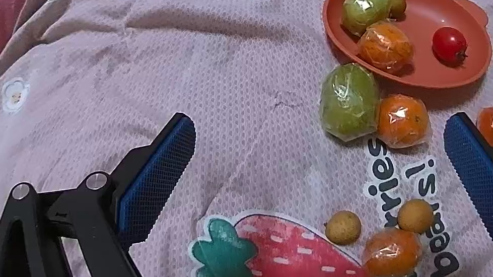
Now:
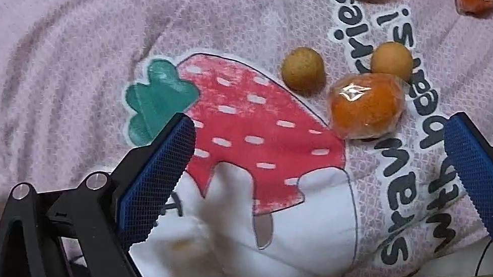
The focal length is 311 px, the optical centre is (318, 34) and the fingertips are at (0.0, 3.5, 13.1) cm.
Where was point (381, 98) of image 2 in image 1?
[406, 259]
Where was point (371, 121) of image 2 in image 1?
[396, 274]
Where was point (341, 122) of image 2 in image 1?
[372, 271]
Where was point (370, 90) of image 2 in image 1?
[399, 255]
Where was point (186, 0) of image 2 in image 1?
[237, 167]
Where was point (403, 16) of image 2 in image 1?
[429, 167]
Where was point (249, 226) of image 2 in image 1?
out of view
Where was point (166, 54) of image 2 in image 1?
[223, 214]
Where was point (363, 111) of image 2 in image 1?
[392, 268]
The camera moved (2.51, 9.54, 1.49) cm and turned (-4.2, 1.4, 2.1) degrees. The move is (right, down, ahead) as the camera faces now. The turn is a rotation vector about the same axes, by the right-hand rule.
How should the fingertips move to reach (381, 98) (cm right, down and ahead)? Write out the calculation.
Match in image 1: (406, 259)
Lens distortion: too large to triangulate
Estimated depth ~ 14.7 cm
Right of the camera = (x - centre x) * depth / focal length = (381 - 318) * 14.7 / 311 = 3.0 cm
Down from the camera = (y - centre y) * depth / focal length = (98 - 34) * 14.7 / 311 = 3.0 cm
From the fingertips = (right, down, depth) - fingertips = (3.0, 3.0, 14.7) - (0.0, 3.5, 13.1) = (3.0, -0.5, 1.6) cm
Between the fingers? no
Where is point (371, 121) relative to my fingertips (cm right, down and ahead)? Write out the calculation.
Match in image 1: (396, 274)
Lens distortion: too large to triangulate
Estimated depth ~ 14.6 cm
Right of the camera ~ 2.6 cm
Down from the camera ~ 4.3 cm
From the fingertips = (right, down, depth) - fingertips = (2.6, 4.3, 14.6) - (0.0, 3.5, 13.1) = (2.6, 0.8, 1.5) cm
Between the fingers? maybe
